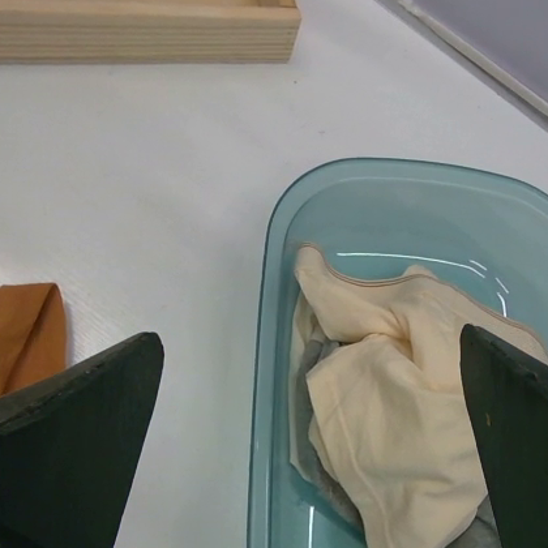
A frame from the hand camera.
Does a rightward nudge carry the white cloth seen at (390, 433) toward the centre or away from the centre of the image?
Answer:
Away from the centre.
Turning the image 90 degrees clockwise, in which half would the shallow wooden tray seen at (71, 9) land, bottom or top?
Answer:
Top.
